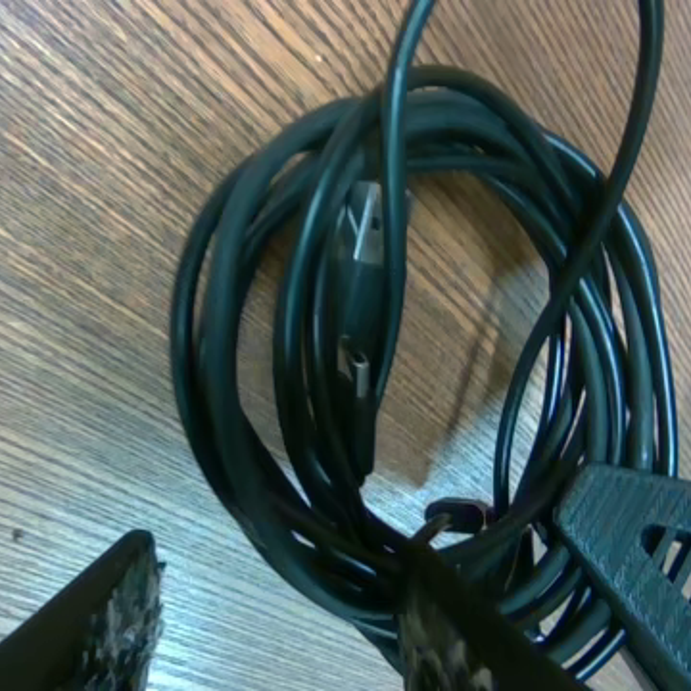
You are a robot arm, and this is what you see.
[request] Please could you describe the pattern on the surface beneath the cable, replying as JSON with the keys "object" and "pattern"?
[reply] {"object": "surface", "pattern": "streaky wood grain"}
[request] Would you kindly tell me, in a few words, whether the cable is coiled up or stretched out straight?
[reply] Loosely coiled up
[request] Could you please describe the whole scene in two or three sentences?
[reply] A long black cable is loosely coiled on a surface with a wood-grain look, with a connector that has a shiny metal end lying within the coil. Dark gripper fingers reach in from the bottom of the view, and a dark, textured piece with slots is at the right edge.
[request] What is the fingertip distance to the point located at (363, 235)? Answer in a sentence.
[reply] The distance from the fingertips to the point located at (363, 235) is 62 mm.
